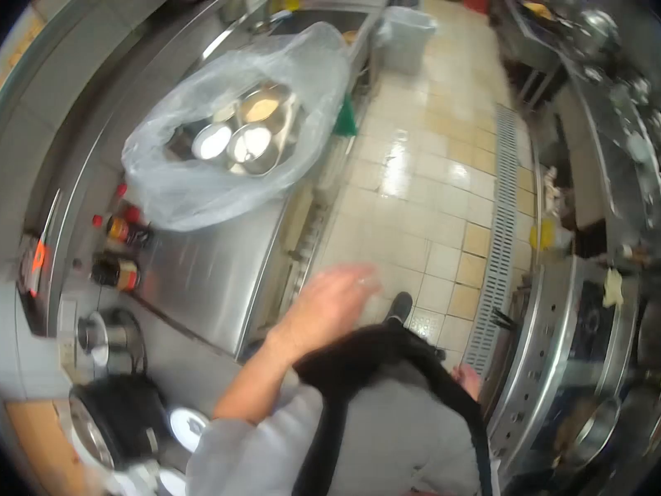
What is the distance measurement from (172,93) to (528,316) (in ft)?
4.75

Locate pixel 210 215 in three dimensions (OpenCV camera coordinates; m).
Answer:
(-0.291, -0.076, 0.566)

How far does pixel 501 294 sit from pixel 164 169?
1.81 metres

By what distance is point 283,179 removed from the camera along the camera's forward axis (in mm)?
570

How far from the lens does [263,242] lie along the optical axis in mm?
773

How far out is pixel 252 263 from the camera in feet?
2.47

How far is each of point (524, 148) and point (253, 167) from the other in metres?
1.98

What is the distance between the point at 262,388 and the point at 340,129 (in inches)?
47.19

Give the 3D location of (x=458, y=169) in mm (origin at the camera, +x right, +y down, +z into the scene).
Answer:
(863, -529, 1501)

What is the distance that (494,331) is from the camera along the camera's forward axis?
1295 millimetres

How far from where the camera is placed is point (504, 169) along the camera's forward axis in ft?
4.81

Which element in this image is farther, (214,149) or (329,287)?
(214,149)

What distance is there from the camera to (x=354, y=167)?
61.86 inches

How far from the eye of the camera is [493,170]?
1.46 metres

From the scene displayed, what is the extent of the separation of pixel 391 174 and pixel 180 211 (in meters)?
1.32

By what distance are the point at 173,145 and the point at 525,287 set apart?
194.9cm

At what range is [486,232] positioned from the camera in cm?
144.4

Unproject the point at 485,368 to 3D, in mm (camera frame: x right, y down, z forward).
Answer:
(955, 761, 1227)

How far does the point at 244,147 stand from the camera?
574 millimetres
